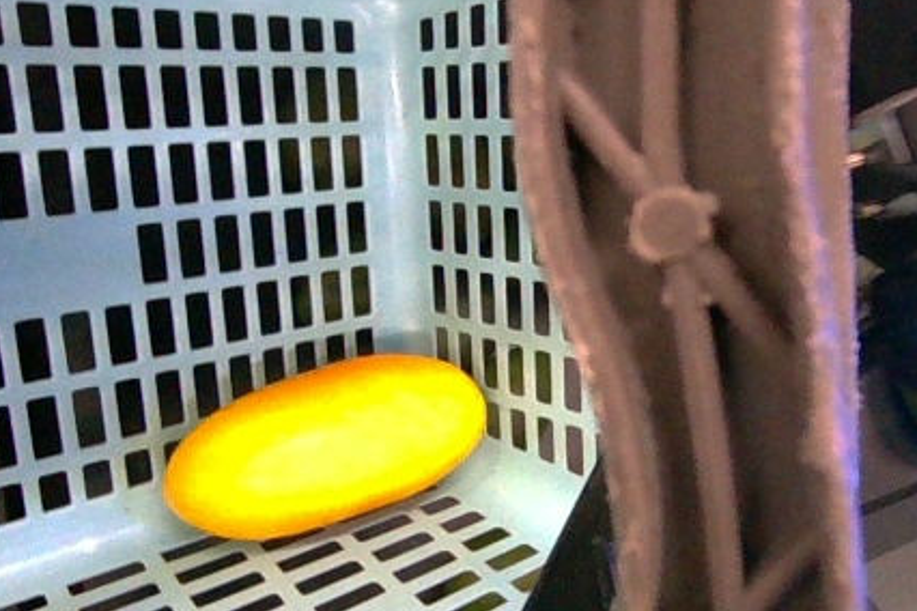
[INFO] estimated depth of the mango at <328, 444>: 0.297 m
[INFO] the mango at <328, 444> - width: 0.054 m
[INFO] length of the mango at <328, 444>: 0.115 m
